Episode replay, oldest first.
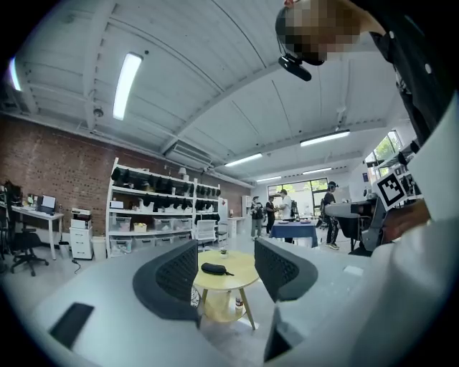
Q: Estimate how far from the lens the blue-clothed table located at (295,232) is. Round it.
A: 1.8 meters.
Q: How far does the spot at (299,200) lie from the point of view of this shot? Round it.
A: 5.0 meters.
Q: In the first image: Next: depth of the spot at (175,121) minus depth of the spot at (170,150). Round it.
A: -0.7 meters.
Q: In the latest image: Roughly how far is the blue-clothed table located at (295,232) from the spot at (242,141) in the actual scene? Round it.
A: 2.5 meters.
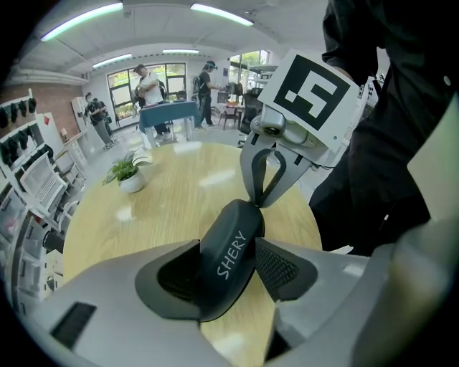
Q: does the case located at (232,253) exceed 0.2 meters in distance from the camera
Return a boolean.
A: False
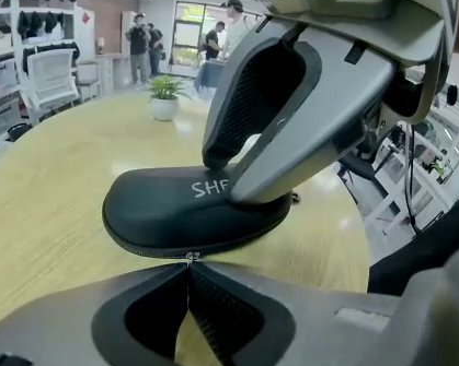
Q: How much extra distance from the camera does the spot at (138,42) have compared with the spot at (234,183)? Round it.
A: 2.9 meters.
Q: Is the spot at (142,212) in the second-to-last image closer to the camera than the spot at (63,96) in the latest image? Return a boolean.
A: True
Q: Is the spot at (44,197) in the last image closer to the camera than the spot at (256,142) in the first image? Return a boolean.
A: True
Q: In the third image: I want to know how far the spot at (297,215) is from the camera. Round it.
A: 0.2 meters.
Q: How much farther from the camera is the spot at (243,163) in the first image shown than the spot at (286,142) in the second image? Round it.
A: 4.2 meters.
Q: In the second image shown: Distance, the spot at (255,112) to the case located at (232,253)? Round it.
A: 2.1 meters.
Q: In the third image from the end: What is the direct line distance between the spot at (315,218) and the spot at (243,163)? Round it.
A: 4.6 meters.
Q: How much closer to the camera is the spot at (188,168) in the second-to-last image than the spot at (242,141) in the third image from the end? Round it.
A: 2.5 meters.
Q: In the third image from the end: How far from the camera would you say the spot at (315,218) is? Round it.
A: 4.5 meters.
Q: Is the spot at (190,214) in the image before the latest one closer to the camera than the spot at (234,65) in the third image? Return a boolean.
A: False
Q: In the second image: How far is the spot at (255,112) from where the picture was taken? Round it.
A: 1.7 meters.
